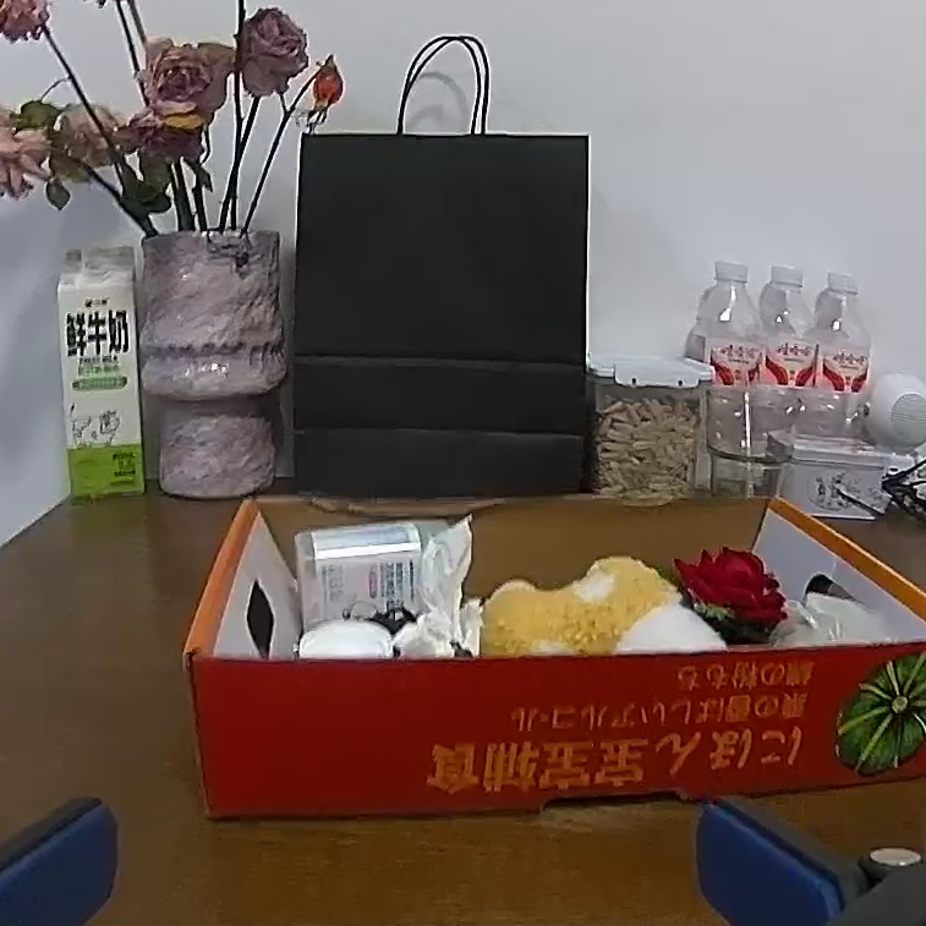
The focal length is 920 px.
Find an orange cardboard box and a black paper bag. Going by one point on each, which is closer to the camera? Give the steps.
Orange cardboard box: pixel (576, 740), depth ~ 34.3 cm
Black paper bag: pixel (442, 312), depth ~ 76.9 cm
Comparison: 34.3 < 76.9
Closer: orange cardboard box
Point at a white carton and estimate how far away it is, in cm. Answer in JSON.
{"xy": [359, 569], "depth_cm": 47.4}
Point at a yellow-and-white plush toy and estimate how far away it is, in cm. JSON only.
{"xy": [588, 612], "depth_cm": 42.1}
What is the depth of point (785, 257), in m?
0.84
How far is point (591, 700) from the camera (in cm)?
33.6
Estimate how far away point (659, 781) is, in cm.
35.3
